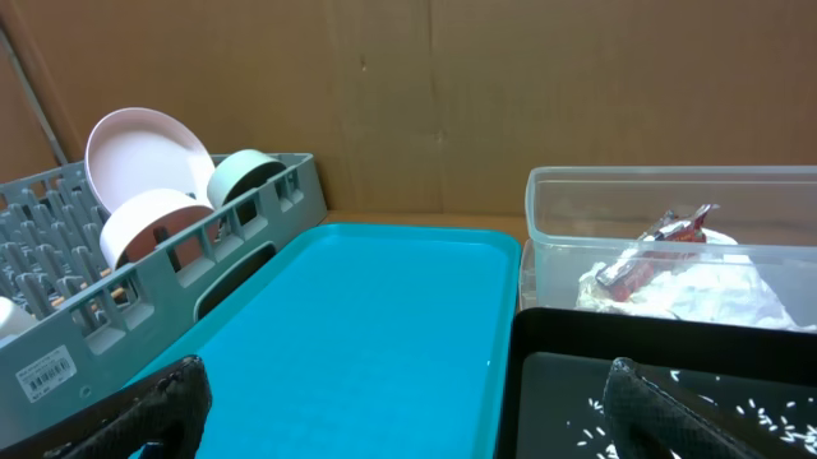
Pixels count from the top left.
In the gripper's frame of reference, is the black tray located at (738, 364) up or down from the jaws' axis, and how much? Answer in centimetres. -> down by 15.0 centimeters
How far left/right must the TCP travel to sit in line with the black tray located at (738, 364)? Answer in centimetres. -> right by 25.0 centimeters
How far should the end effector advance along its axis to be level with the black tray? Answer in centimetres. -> approx. 16.8 centimeters
